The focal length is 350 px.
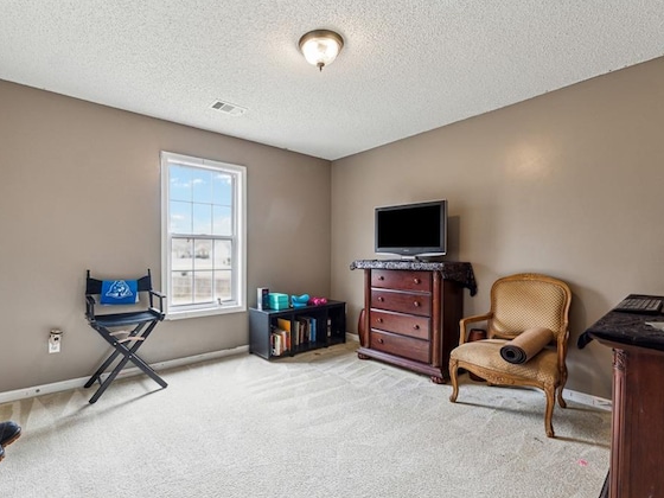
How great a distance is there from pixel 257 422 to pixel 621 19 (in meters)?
3.32

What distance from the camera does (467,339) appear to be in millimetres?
3322

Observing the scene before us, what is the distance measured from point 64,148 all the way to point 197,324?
2020 mm

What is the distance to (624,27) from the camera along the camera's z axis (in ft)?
7.09

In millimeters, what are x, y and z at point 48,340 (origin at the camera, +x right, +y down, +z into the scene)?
(-2361, 762, 2787)

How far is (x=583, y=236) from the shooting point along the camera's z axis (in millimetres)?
2847

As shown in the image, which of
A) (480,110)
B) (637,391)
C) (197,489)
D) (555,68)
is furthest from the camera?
(480,110)

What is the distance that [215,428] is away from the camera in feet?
7.50

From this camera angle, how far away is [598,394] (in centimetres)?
276

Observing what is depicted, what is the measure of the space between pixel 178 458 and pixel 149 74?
2.62 meters

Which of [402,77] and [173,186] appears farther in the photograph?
[173,186]

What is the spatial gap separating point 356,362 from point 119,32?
3404mm

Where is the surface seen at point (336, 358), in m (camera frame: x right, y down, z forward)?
(0.04, 1.21, 3.86)

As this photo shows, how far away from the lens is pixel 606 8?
1.99 m

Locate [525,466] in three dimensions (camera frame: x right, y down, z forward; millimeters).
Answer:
(1064, 1199, 1981)

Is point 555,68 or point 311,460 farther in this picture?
point 555,68

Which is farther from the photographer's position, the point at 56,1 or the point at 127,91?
the point at 127,91

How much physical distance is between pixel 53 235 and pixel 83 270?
1.22 ft

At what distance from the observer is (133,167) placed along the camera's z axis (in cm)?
324

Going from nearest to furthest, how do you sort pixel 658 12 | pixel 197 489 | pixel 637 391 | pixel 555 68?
pixel 637 391
pixel 197 489
pixel 658 12
pixel 555 68

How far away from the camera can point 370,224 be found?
449 cm

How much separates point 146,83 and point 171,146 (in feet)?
2.80

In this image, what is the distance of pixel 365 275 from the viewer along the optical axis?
3.90 m
